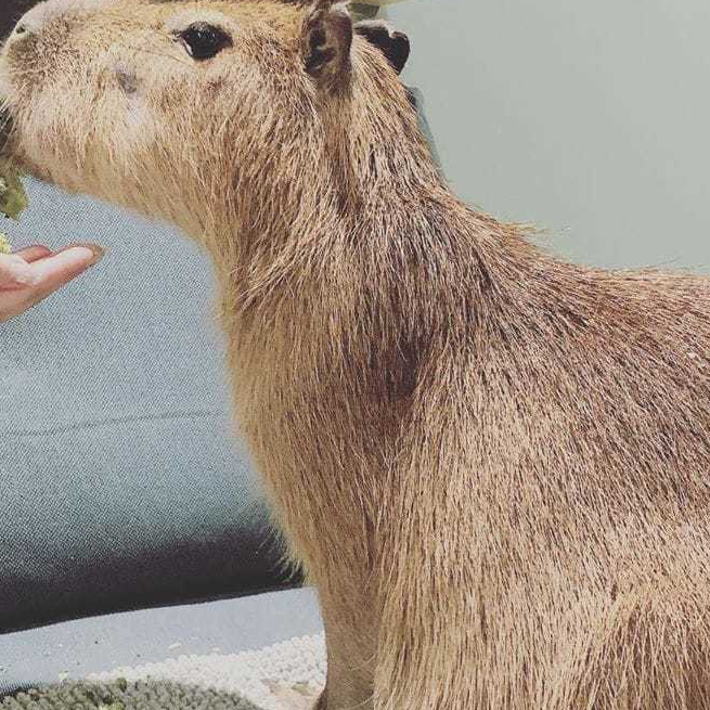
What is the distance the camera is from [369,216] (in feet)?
3.53

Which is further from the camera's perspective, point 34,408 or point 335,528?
point 34,408

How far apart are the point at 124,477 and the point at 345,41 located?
0.78m

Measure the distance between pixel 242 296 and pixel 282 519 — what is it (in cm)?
22

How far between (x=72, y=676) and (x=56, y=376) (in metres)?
0.47

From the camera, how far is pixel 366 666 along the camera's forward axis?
1.10 m

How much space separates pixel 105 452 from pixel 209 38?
0.72 meters

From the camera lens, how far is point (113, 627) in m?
1.54

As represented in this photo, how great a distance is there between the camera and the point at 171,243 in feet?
6.00

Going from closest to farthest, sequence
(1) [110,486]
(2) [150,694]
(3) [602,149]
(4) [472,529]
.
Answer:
(4) [472,529] < (2) [150,694] < (1) [110,486] < (3) [602,149]

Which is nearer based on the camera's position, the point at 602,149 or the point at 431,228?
the point at 431,228

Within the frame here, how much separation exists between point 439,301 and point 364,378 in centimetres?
10

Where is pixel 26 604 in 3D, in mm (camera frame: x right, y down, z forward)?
(-437, 331, 1524)

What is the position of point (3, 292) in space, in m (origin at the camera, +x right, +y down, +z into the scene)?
(-0.32, -0.06, 1.07)

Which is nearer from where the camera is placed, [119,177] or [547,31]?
[119,177]

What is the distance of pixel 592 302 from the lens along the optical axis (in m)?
1.06

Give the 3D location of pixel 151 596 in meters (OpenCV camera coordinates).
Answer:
(-0.29, 0.35, 1.65)

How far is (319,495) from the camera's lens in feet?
3.54

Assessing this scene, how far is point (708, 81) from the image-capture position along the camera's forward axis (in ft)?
7.34

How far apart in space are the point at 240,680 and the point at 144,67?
0.70 meters

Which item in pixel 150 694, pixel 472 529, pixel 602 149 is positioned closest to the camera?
pixel 472 529

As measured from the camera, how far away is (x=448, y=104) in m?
2.38

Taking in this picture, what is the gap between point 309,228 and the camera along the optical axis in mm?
1070
